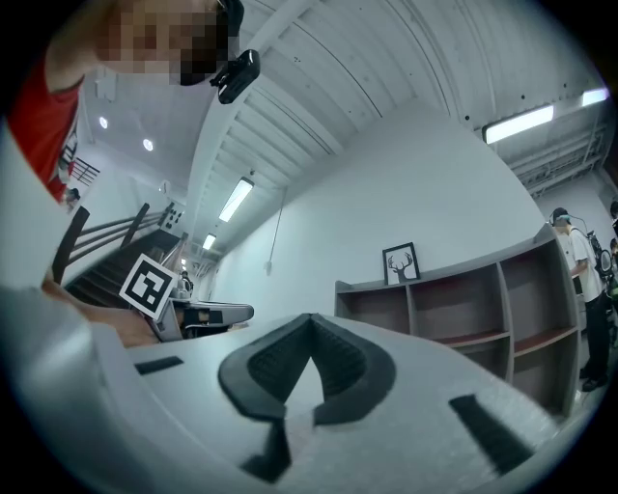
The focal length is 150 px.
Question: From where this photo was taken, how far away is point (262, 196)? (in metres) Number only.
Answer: 2.43

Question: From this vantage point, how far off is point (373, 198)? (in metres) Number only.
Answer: 0.90

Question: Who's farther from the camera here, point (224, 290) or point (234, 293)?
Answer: point (224, 290)

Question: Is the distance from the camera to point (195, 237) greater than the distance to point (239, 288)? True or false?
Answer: True

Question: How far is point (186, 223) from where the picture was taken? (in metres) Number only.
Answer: 2.99

